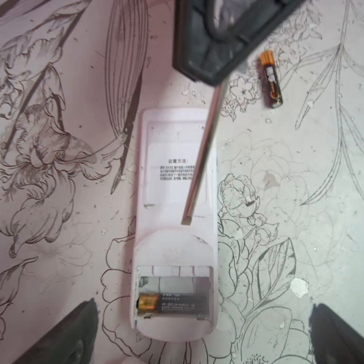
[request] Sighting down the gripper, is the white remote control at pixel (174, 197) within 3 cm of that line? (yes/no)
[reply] yes
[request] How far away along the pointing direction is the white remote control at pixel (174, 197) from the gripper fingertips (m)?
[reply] ~0.077 m
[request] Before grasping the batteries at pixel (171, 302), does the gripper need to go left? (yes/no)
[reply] yes
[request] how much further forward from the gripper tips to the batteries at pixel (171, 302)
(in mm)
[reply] ~42 mm
